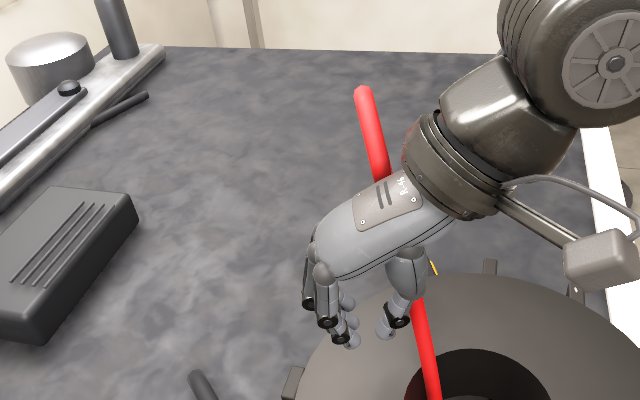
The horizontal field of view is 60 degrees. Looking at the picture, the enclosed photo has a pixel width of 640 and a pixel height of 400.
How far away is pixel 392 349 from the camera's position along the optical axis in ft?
1.384

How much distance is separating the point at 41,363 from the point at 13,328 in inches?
1.73

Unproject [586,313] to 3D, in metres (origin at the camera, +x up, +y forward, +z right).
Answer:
(-0.087, 0.424, 0.204)

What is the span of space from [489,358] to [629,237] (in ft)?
0.709

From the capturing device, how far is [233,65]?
104.2 cm

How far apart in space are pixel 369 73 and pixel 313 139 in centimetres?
21.9

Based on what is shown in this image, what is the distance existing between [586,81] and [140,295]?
50.9 cm

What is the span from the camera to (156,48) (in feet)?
3.467

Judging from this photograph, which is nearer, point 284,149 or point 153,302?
point 153,302

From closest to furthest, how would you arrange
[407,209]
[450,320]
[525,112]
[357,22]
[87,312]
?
[525,112]
[407,209]
[450,320]
[87,312]
[357,22]

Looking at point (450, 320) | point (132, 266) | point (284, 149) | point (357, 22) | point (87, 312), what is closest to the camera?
point (450, 320)

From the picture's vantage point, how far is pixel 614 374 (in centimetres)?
37.9

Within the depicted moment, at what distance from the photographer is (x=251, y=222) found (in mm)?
683

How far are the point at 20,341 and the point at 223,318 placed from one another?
0.205m

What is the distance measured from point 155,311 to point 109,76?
54.8 cm

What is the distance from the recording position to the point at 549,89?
23.6 centimetres

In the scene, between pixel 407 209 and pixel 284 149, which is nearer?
pixel 407 209

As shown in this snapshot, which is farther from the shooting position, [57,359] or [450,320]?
[57,359]

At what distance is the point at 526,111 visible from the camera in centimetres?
24.9

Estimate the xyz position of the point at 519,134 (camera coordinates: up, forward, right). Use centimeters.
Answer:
(3.0, 25.5, 9.2)

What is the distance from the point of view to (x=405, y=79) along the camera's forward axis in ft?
3.063

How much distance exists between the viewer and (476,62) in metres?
0.957

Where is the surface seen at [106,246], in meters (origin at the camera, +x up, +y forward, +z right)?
(-0.054, 0.638, -0.246)
